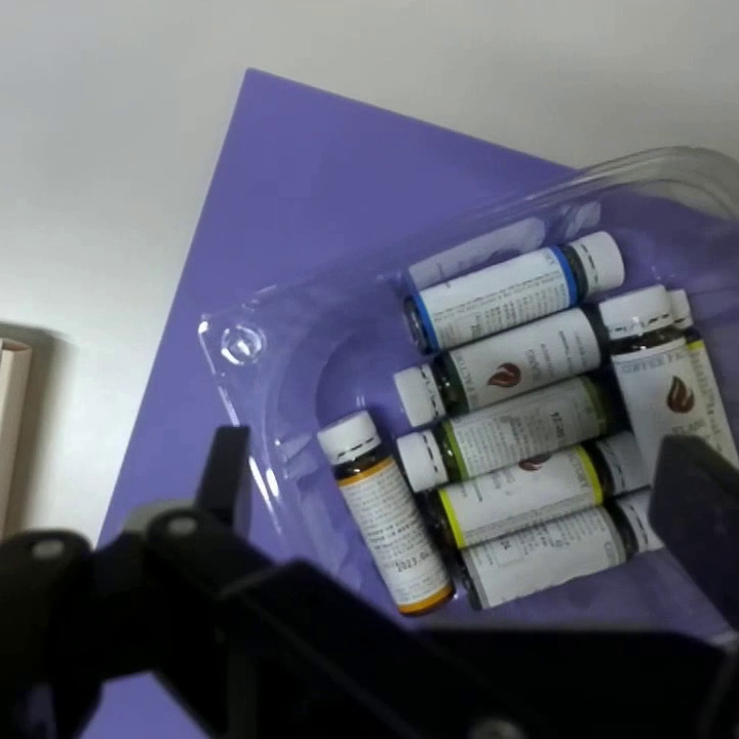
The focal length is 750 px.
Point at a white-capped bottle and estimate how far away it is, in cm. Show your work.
Position in the image: (377, 494)
Edges: (340, 419), (432, 608)
Apparent span = √((432 - 340)² + (608 - 419)²) = 210 px
Real span ≈ 7.8 cm
Depth = focal length × real span / apparent span = 750 × 7.8 / 210 = 27.9 cm
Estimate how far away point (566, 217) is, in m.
0.29
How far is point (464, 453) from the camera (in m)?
0.28
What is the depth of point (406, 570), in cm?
28.0
